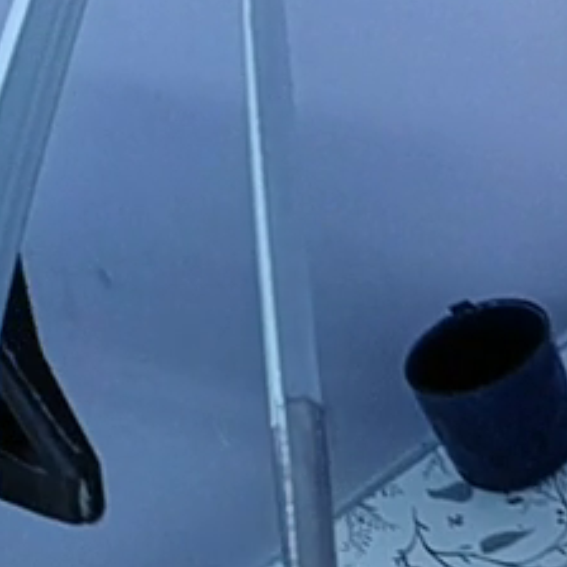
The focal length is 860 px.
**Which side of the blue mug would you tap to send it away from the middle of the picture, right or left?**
left

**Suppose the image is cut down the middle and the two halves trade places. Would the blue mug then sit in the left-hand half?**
yes

